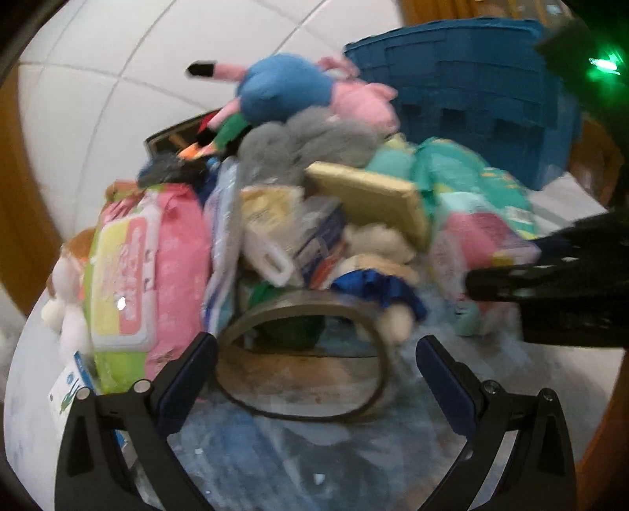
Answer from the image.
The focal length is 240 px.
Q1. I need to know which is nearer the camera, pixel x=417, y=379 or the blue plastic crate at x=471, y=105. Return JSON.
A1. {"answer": "pixel x=417, y=379"}

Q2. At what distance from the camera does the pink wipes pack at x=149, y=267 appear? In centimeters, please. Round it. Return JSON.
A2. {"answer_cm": 12}

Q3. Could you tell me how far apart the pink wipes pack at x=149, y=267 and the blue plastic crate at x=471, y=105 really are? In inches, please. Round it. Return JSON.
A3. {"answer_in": 19}

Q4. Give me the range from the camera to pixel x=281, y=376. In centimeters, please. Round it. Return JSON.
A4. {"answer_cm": 14}

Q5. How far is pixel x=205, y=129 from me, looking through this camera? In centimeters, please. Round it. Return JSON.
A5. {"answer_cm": 21}

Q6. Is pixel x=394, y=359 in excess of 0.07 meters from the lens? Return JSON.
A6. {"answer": true}

